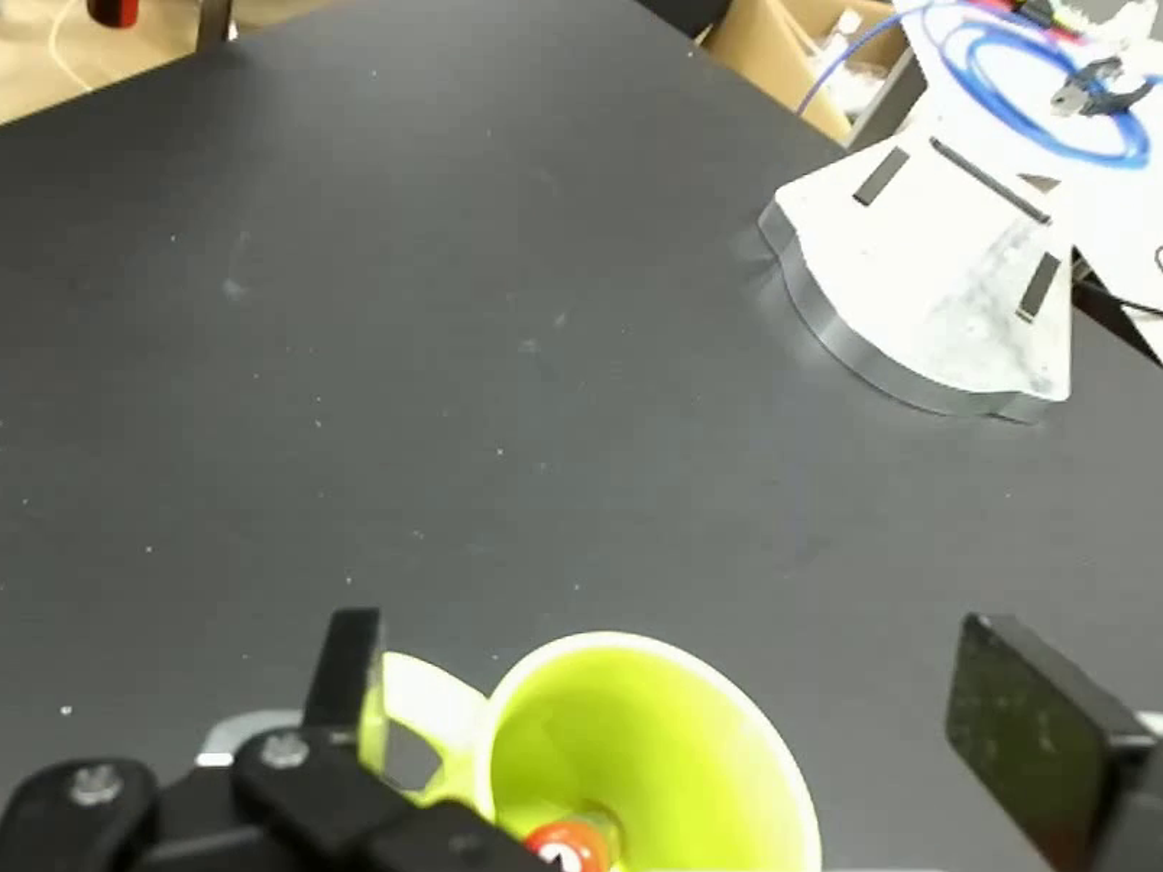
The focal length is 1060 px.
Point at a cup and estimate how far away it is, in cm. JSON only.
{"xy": [616, 732], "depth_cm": 28.4}
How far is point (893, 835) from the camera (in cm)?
37.8
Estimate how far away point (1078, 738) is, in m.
0.127
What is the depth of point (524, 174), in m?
0.544
